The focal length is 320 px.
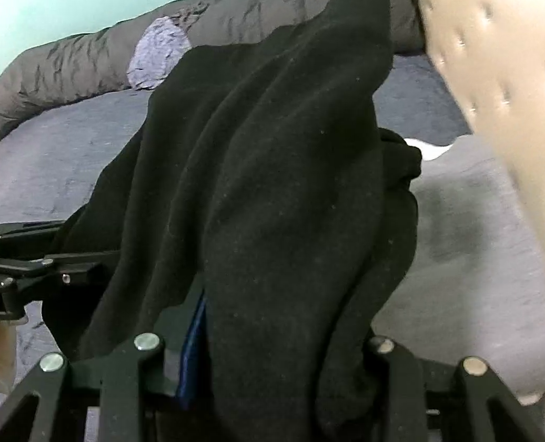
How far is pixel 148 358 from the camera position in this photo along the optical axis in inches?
2.53

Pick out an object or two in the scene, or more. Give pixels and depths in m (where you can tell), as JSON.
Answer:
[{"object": "pillow", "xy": [80, 70], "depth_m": 0.907}, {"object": "pale grey folded cloth", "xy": [474, 233]}]

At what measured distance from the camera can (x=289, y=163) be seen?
8.3 centimetres

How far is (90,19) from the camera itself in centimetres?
101.8

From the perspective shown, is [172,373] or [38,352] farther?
[38,352]

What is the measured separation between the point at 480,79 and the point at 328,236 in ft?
1.905

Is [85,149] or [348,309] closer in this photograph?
[348,309]

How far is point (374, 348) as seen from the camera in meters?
0.073

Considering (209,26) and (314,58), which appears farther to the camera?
(209,26)

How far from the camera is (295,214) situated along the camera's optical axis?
0.263 feet

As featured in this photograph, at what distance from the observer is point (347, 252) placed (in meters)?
0.077

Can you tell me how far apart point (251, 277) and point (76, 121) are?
1079mm

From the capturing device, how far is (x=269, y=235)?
79mm

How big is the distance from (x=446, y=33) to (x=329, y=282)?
2.413 feet

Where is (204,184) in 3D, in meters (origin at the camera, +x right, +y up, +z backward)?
(-0.023, 0.012, -0.106)

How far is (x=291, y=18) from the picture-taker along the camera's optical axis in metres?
0.699

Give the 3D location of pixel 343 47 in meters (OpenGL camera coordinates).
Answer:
(0.022, 0.052, -0.085)

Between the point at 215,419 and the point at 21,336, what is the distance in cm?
67.1
